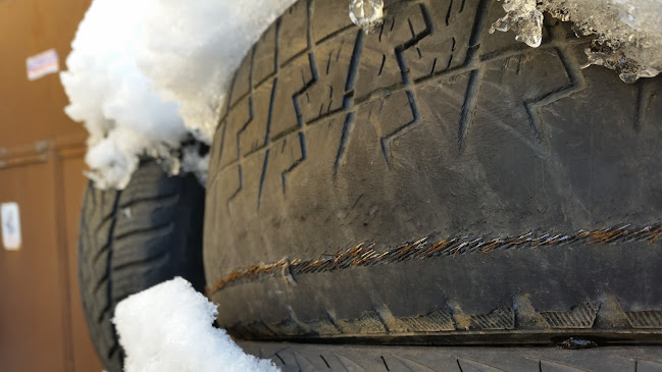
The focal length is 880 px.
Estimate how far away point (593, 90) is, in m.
0.267
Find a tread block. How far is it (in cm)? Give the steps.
Location: (328, 77)
Edges: (309, 121), (348, 33)
Span in the image = √((348 - 309)² + (121 - 33)²) = 96 px
Physical span ≈ 3.6 cm
Depth = focal length × physical span / span in the image = 880 × 3.6 / 96 = 33.0 cm
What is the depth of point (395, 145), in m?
0.301
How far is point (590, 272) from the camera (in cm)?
27.0
